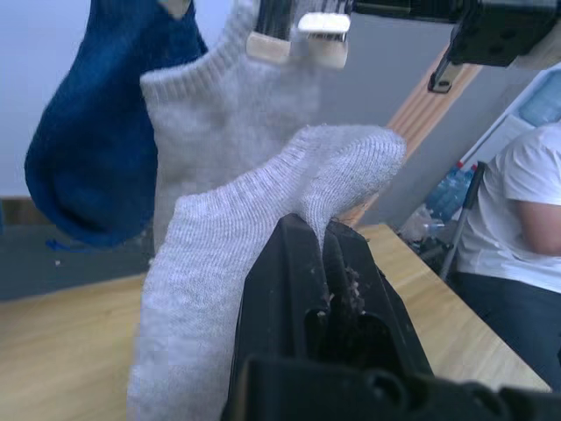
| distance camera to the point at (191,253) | 11cm |
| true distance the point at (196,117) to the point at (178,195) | 4cm |
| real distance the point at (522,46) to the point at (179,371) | 19cm |
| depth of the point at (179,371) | 10cm |
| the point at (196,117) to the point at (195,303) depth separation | 5cm |
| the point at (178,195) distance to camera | 17cm |
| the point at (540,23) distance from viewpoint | 15cm |
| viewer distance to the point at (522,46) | 16cm |
